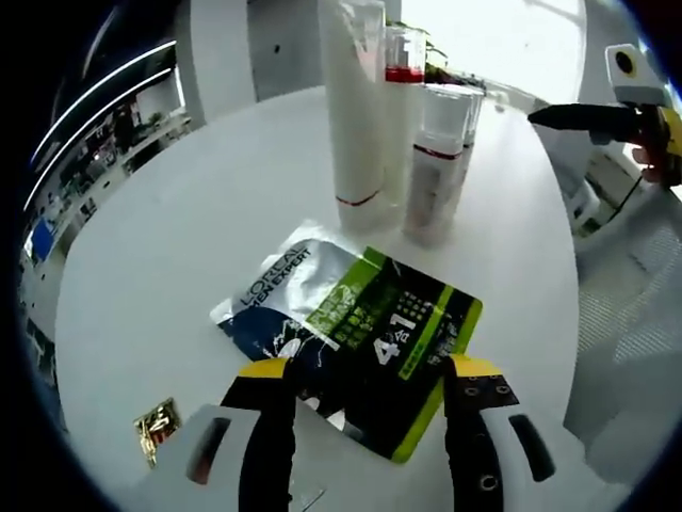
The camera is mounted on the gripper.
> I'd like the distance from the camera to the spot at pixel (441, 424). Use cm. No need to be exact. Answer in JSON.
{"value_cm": 10}
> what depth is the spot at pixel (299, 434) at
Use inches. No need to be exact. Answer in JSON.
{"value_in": 4}
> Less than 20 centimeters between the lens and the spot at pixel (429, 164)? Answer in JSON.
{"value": true}
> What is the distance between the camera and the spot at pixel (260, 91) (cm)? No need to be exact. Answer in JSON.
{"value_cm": 224}
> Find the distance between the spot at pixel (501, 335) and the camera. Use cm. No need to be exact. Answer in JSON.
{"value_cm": 13}
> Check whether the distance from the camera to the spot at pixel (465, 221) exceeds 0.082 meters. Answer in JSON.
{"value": true}
